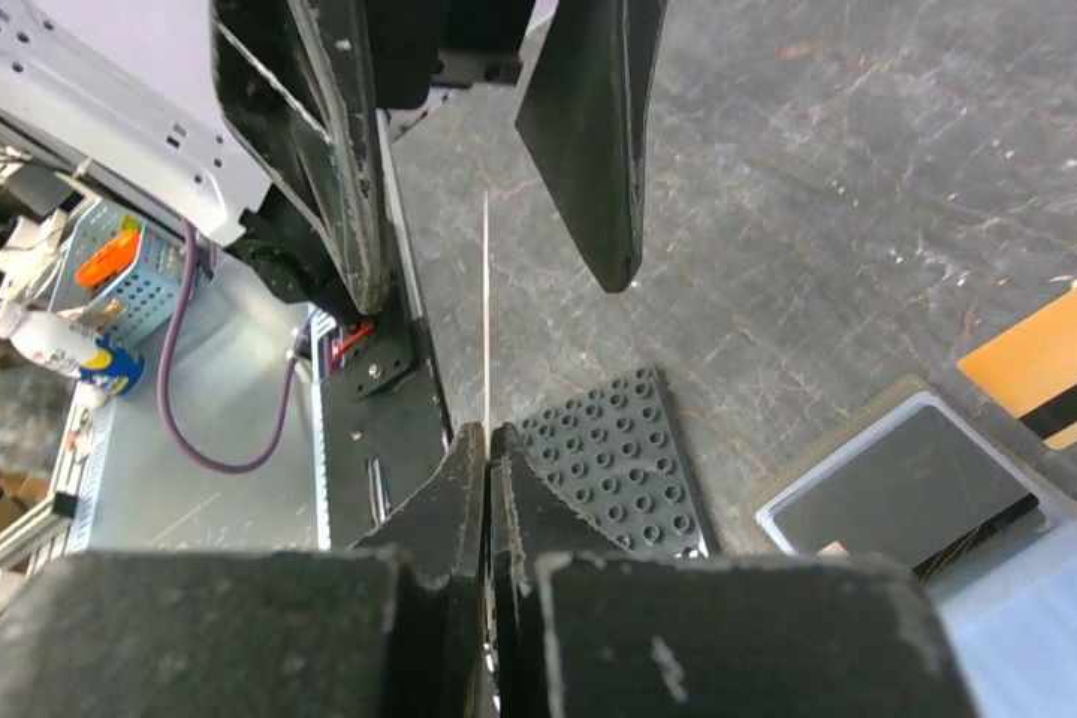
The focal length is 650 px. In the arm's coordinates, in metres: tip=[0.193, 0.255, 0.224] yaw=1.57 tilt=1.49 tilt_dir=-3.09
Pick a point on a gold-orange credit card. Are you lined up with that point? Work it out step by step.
Gold-orange credit card: pixel (1052, 370)
Spot straight below the gripper: (745, 612)
Error right in the image ≈ 0.149 m
Error up in the image ≈ 0.081 m
Image right, in the arm's axes = (cos(yaw), sin(yaw)) = (cos(1.57), sin(1.57)) = (0.001, 1.000)
Image up, in the arm's axes = (-sin(yaw), cos(yaw)) = (-1.000, 0.001)
Move = error right * image right + error up * image up = 0.149 * (0.001, 1.000) + 0.081 * (-1.000, 0.001) = (-0.081, 0.149) m
New position = tip + move = (0.193, 0.255) + (-0.081, 0.149) = (0.112, 0.404) m
Distance to move = sqrt((-0.081)^2 + 0.149^2) = 0.170 m
Lined up (within 0.02 m)? 0.170 >= 0.02, so no
